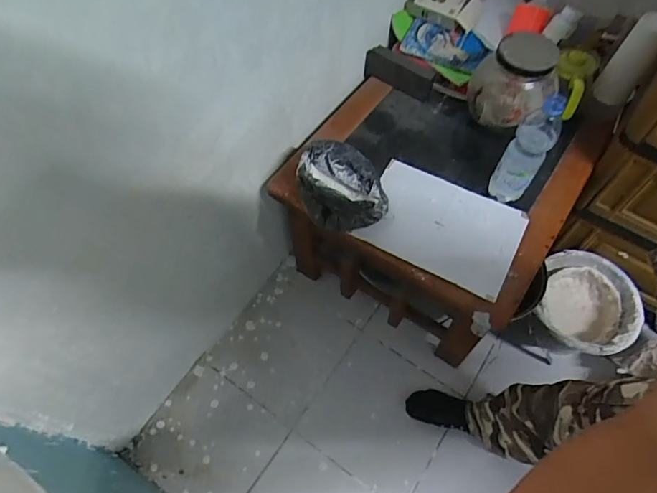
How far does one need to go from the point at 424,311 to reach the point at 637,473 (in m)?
0.678

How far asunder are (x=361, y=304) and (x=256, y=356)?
279mm

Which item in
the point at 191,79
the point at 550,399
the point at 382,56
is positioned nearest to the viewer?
the point at 191,79

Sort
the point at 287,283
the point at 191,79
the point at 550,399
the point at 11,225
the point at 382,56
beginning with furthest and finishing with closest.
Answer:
the point at 287,283, the point at 382,56, the point at 550,399, the point at 191,79, the point at 11,225

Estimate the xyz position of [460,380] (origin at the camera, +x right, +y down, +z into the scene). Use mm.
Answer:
(307, 313, 1095)

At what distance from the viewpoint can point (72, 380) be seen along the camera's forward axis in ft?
2.368

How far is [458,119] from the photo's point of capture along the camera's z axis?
0.994 m

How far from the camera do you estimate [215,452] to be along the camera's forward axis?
100.6cm

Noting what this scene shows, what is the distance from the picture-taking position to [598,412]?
0.680m

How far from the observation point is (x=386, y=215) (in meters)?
0.846

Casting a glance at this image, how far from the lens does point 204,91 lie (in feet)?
2.089

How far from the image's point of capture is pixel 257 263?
42.44 inches

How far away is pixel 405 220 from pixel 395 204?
0.113 feet

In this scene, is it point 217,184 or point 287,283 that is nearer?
point 217,184

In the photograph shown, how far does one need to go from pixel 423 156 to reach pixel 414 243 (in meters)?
0.242

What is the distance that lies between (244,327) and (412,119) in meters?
0.616

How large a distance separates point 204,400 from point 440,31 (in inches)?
38.06

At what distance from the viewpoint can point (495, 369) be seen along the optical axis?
1.105 metres

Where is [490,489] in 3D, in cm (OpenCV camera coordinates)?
(33.7, 50.2, 97.4)

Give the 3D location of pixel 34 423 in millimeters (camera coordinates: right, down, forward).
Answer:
(-449, 270, 717)

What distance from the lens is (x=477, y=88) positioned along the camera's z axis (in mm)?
931

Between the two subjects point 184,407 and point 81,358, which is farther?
point 184,407

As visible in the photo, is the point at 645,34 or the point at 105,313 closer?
the point at 105,313
